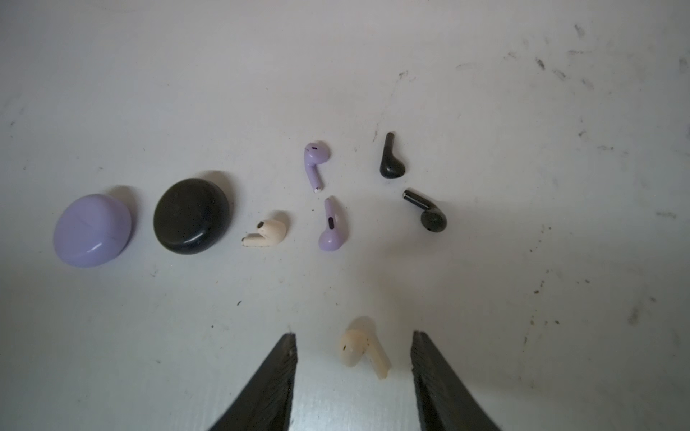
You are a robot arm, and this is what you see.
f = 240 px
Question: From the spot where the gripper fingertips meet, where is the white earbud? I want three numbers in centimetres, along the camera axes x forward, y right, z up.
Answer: (4.7, 0.7, -2.5)

